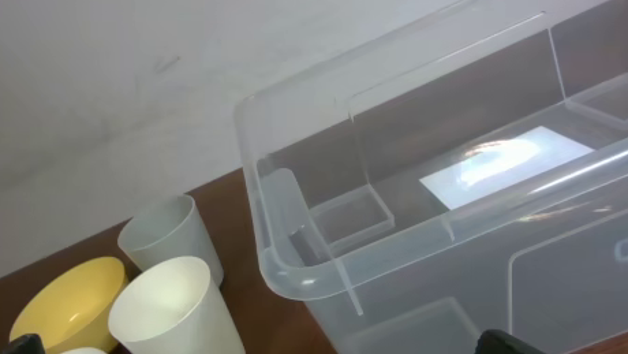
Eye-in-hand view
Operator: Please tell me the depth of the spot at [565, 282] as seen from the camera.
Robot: 20.7 centimetres
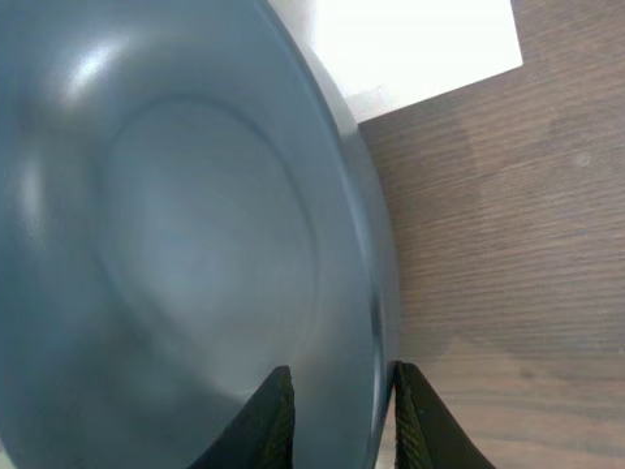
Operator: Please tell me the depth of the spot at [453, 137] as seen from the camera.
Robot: 11.7 centimetres
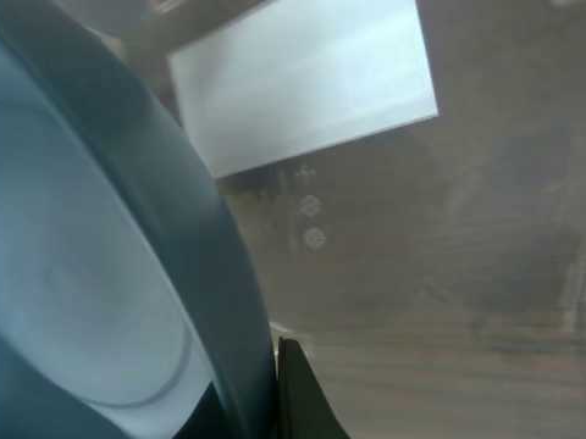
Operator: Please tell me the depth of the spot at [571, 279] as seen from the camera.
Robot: 14.9 centimetres
